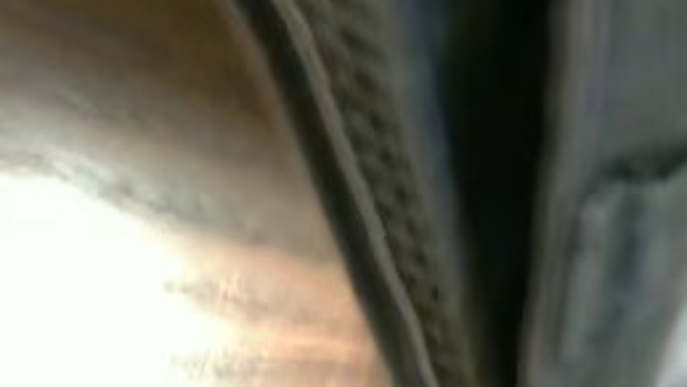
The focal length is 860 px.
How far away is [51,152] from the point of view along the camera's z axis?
101mm

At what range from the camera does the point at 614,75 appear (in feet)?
0.405

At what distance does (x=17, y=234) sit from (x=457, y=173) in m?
0.054

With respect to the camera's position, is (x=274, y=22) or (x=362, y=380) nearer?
(x=274, y=22)

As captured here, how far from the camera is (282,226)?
0.374ft

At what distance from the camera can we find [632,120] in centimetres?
12.9

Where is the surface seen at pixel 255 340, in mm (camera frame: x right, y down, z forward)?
(-11, 20, 121)

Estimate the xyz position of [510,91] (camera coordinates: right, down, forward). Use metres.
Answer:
(0.023, -0.014, 0.119)

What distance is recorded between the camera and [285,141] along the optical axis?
0.359 feet

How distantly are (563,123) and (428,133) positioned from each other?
22mm

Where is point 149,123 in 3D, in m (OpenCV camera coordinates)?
(-0.021, -0.008, 0.102)

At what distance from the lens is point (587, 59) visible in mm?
120

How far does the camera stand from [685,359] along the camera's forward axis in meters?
0.159

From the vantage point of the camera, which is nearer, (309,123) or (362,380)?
(309,123)

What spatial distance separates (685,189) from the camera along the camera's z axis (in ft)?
0.454

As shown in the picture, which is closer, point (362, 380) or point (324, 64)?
point (324, 64)

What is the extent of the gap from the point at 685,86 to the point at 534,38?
0.101ft

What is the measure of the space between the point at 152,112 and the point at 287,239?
2.4 centimetres

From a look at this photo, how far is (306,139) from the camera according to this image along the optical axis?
0.362ft

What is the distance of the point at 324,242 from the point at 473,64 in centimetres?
3.1
